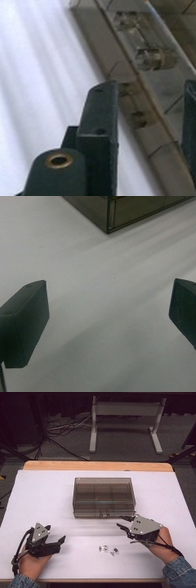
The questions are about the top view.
<question>How much more depth does the spot at (73, 20) have than the spot at (155, 176)? Use meters. Just the number.</question>
<answer>0.063</answer>
<question>Find the distance between the spot at (52, 80) and the camera. Use meters. Just the number.</question>
<answer>0.237</answer>
<question>How far off is the spot at (30, 153) from whoever took this picture? Use meters. Just the number.</question>
<answer>0.199</answer>
<question>Compute the depth of the spot at (51, 127) in camera coordinates. Use meters. Just the number.</question>
<answer>0.215</answer>
<question>what is distance of the spot at (55, 137) to the camera
Use meters. Just the number.</question>
<answer>0.212</answer>
<question>what is distance of the spot at (31, 89) to the camera
Use meters. Just the number.</question>
<answer>0.226</answer>
<question>Quick check: how far is the spot at (73, 20) from the spot at (31, 89)? Use meters. Just the number.</question>
<answer>0.089</answer>
